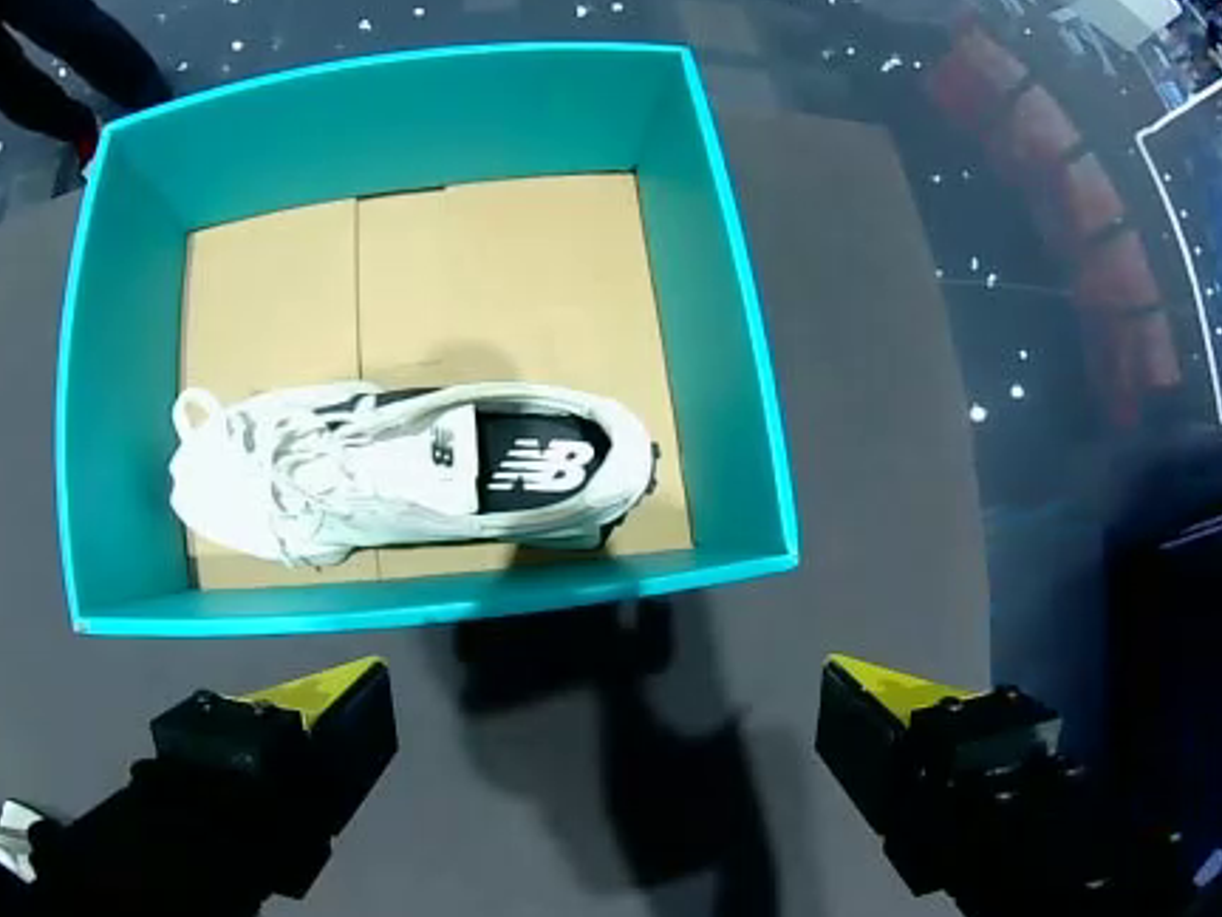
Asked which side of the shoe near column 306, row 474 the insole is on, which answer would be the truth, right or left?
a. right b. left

a

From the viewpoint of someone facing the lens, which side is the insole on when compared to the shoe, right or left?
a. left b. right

a

